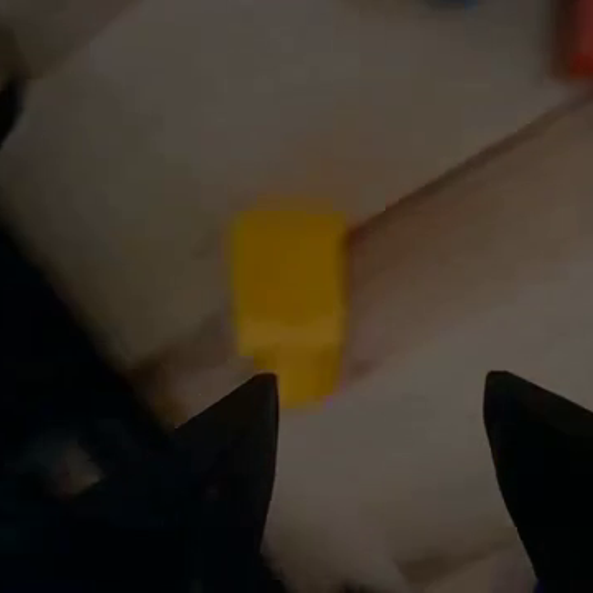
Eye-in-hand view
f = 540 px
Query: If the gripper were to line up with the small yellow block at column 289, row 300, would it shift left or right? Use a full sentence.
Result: In this image, the small yellow block at column 289, row 300 sits on the gripper's left.
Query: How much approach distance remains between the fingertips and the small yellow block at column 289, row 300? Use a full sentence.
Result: Measured along the approach axis, the fingertips are short of the small yellow block at column 289, row 300 by 4.4 cm.
